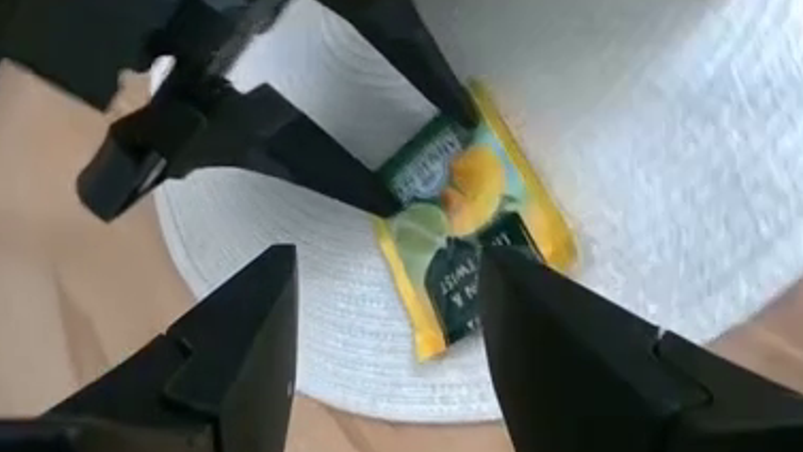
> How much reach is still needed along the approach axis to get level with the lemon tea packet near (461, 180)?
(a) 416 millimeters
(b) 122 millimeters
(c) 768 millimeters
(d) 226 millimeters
b
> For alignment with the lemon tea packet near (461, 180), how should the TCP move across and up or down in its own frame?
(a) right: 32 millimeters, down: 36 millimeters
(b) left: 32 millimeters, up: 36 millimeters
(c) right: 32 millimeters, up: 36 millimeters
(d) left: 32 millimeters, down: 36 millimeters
a
